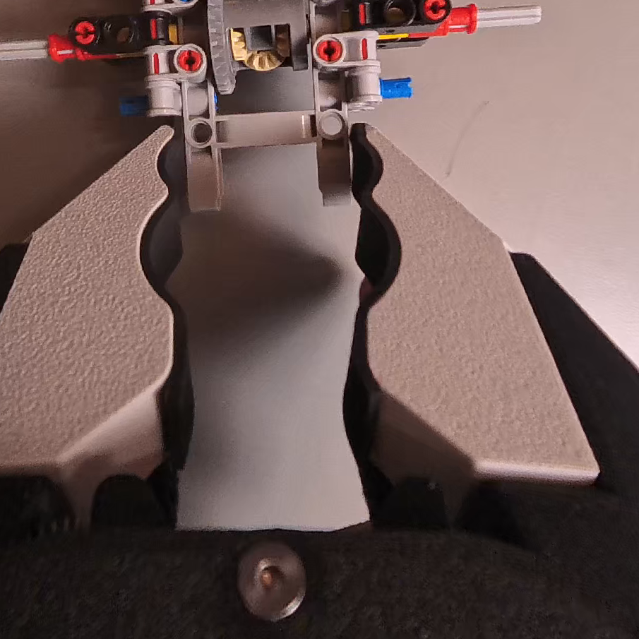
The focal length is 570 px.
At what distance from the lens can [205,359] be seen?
16.4 centimetres

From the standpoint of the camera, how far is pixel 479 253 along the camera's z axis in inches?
3.73

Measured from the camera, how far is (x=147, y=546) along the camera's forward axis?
57 millimetres

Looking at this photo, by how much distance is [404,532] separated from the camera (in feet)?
0.20

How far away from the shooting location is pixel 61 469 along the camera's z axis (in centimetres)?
6.6

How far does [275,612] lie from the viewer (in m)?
0.06

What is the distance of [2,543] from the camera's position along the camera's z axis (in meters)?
0.06

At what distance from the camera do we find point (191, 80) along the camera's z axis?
0.12 metres

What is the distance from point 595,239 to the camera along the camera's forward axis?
7.14 inches
